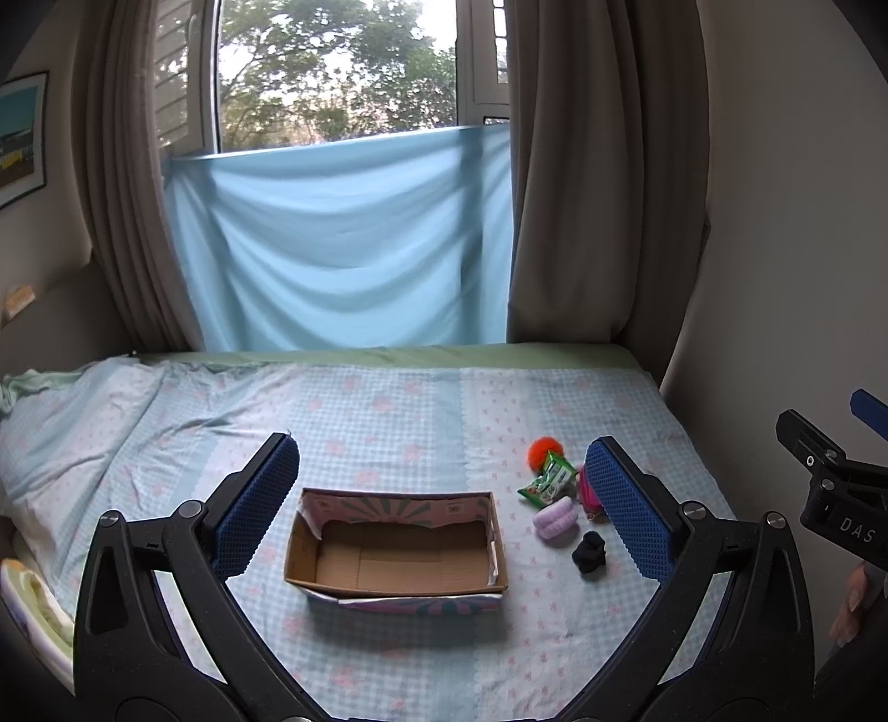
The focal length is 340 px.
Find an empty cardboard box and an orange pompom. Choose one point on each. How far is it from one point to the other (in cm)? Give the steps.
Empty cardboard box: pixel (397, 551), depth: about 49.8 cm
Orange pompom: pixel (543, 448), depth: about 62.1 cm
Offset in the image plane: about 31.1 cm
Depth offset = 62.1 - 49.8 = 12.3 cm
Distance = sqrt(offset in the image plane^2 + depth offset^2) = sqrt(31.1^2 + 12.3^2) = 33.4 cm
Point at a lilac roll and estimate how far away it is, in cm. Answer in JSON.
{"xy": [556, 516], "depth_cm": 50.4}
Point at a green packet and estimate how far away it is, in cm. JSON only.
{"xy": [548, 481], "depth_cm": 56.6}
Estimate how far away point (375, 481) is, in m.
0.628
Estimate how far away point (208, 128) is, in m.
0.811
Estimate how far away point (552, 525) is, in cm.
49.8
